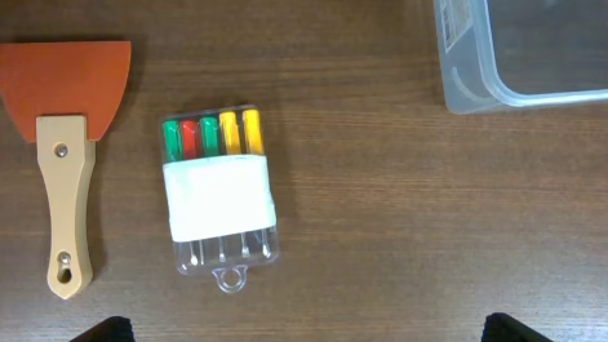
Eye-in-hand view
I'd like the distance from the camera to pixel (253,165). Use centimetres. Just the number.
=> 28.5
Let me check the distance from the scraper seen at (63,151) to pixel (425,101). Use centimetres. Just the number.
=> 26.2
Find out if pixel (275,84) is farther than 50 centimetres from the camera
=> no
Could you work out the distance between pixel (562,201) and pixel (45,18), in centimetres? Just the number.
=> 40.7
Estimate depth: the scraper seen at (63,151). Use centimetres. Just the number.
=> 29.8
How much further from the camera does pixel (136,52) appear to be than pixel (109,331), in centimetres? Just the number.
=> 23.0
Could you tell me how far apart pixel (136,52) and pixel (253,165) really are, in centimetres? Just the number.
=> 12.6
